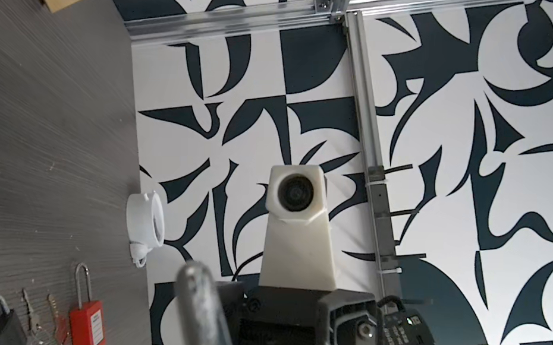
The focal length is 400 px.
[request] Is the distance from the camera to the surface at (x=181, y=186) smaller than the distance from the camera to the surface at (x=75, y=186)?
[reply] No.
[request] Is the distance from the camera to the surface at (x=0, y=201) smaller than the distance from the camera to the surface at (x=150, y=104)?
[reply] Yes.
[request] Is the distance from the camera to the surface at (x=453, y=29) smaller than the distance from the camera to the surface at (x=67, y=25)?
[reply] No.
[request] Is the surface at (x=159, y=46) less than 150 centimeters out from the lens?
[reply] Yes.
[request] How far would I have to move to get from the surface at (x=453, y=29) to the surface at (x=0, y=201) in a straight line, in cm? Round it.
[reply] ~86 centimeters.
